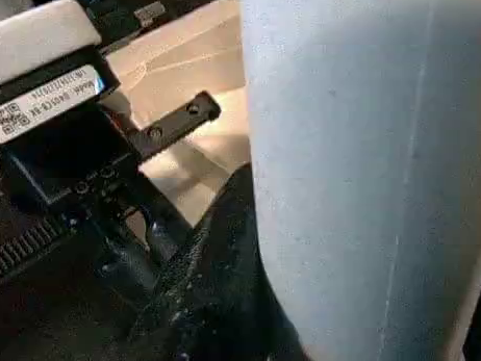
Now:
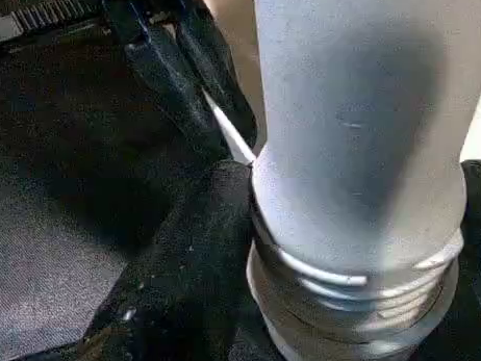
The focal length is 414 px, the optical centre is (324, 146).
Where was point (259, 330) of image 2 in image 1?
out of view
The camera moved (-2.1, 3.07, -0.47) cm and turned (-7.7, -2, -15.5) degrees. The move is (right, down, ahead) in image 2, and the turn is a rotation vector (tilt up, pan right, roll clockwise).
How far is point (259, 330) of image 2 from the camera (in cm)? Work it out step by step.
In image 1: out of view, so can't triangulate
Depth by eye ≈ 13.4 cm
